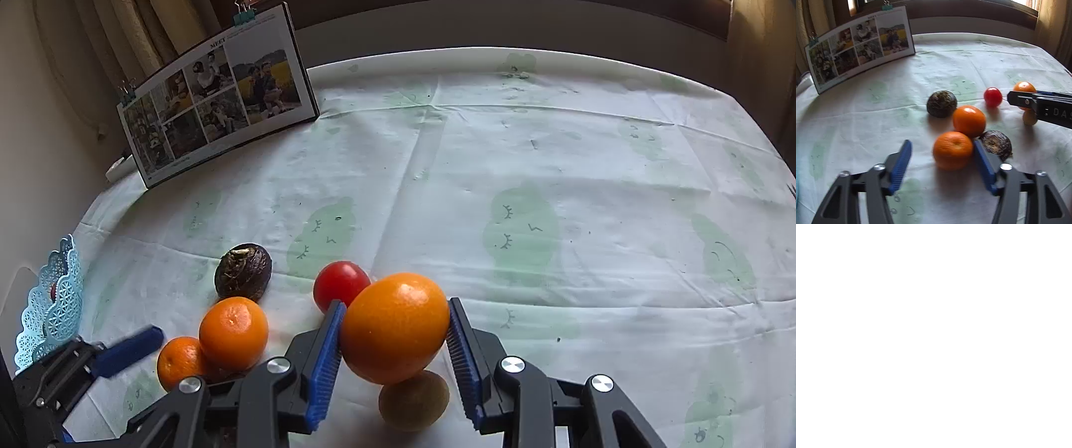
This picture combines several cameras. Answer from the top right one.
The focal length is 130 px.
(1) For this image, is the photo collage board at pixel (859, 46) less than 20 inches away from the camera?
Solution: yes
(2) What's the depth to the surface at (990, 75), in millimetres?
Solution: 229
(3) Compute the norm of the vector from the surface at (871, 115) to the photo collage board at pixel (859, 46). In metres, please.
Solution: 0.19
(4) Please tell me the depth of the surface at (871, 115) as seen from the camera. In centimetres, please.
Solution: 18
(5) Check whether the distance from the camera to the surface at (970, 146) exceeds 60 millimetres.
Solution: yes
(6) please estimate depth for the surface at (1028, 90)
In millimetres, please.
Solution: 133
